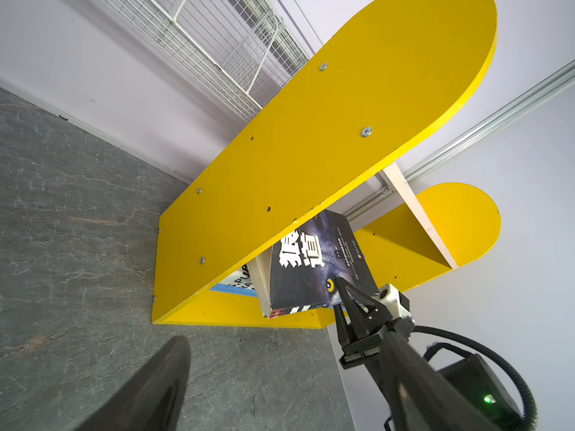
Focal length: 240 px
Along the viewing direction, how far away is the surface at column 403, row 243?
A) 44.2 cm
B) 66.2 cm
B) 66.2 cm
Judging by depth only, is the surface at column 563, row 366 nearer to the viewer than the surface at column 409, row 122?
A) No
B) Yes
A) No
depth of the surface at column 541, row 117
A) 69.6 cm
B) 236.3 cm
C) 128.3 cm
A) 69.6 cm
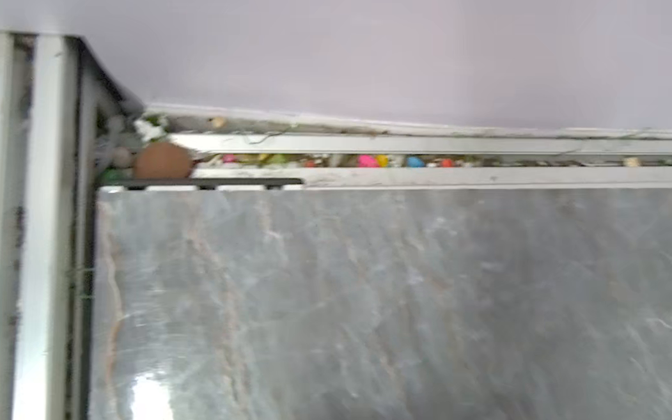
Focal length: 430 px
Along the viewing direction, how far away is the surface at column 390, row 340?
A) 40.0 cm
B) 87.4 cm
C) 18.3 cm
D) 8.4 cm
C) 18.3 cm
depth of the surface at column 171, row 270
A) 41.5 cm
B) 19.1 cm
B) 19.1 cm
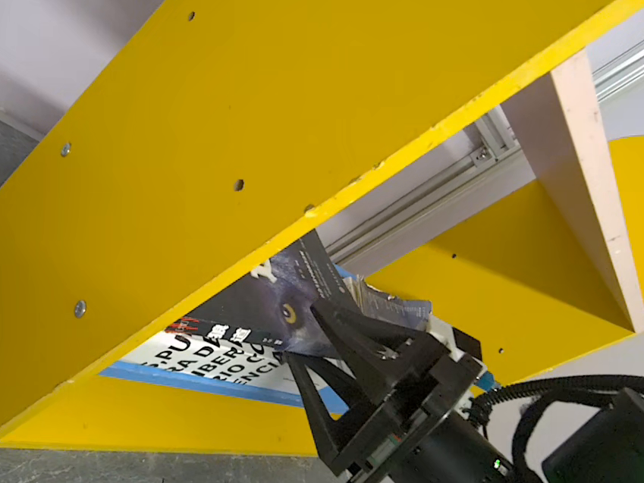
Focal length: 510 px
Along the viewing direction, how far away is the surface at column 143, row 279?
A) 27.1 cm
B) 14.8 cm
A) 27.1 cm
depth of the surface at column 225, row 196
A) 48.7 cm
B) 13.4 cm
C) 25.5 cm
C) 25.5 cm
